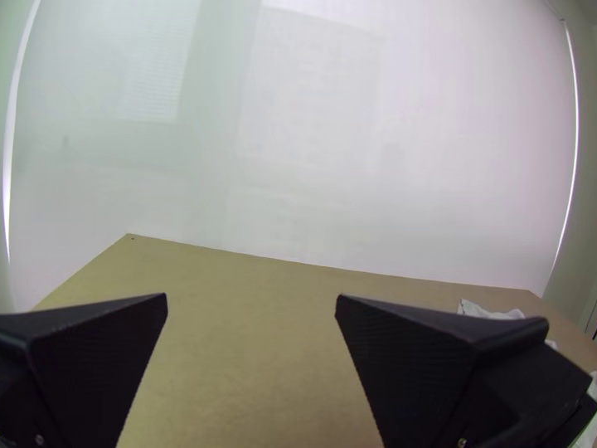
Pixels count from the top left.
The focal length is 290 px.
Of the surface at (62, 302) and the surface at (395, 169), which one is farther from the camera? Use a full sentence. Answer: Out of the surface at (395, 169) and the surface at (62, 302), the one further from the camera is the surface at (395, 169).
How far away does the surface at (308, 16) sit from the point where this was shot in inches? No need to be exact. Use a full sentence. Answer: As far as I can tell, the surface at (308, 16) is 19in from the camera.
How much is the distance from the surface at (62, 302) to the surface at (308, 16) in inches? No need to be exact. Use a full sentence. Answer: From the surface at (62, 302) to the surface at (308, 16) it is 26in.
